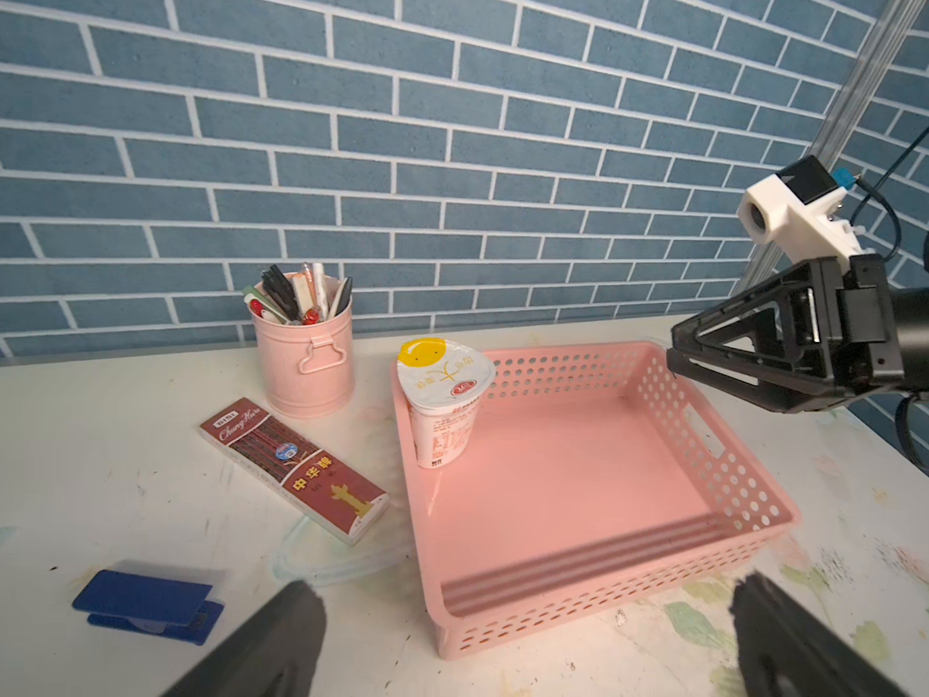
1. Measured only along the gripper's pointing direction, how far away from the fingertips is the blue clip at (x=146, y=599) (cm)? Digits only.
12.3
2. What lateral offset separates the blue clip at (x=146, y=599) from the gripper's fingertips (cm)? Digits only. Count right as positive.
-25.7
